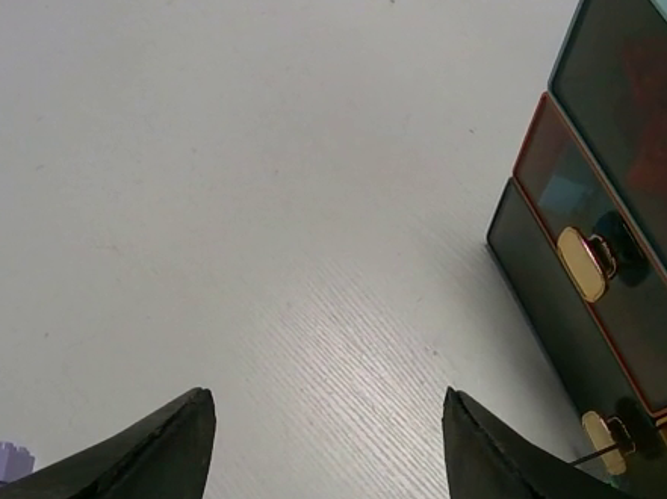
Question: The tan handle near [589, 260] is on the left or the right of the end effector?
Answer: right

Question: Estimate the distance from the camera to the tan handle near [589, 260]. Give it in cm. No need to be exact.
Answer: 29

